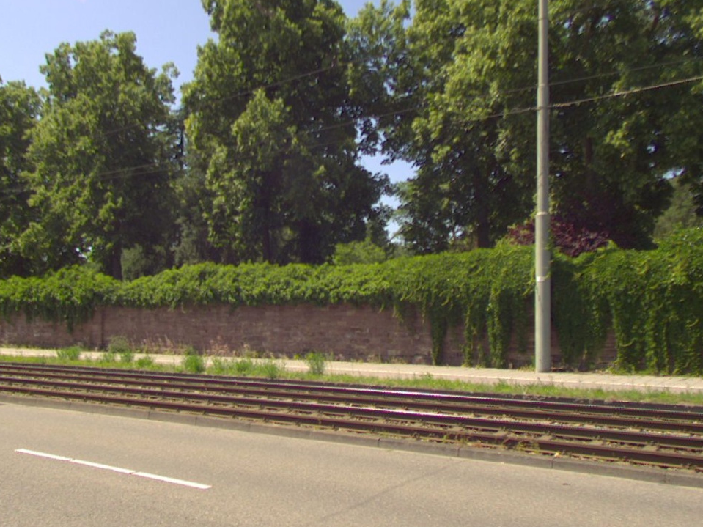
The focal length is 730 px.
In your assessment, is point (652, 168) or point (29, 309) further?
point (29, 309)

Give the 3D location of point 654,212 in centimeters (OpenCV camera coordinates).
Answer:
(918, -147, 2439)

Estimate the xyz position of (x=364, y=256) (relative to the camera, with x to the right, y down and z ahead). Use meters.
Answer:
(0.88, -0.51, 59.59)

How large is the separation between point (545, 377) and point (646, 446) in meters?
8.74

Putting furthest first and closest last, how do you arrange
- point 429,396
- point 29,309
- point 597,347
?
point 29,309
point 597,347
point 429,396

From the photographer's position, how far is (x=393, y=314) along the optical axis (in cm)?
2252

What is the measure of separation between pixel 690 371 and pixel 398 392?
720cm

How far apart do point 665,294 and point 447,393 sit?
6448mm

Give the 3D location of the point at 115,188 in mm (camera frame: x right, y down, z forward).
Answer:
(-10972, -3416, 33046)

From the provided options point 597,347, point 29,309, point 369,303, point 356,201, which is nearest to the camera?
point 597,347

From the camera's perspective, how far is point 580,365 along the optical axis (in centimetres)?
1962

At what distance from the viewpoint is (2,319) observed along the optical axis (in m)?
32.9

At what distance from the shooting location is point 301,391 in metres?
16.4

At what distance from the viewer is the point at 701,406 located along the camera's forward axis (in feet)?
43.3

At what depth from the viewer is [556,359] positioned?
1998cm

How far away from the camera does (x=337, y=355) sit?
23.5 m

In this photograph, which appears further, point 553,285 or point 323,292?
point 323,292

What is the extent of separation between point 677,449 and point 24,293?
28850 mm

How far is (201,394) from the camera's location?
15.9 meters

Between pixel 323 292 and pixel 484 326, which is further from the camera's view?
pixel 323 292

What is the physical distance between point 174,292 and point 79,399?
44.3 ft

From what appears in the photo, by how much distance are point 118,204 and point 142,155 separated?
3.83 m

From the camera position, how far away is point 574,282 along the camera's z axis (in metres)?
19.6
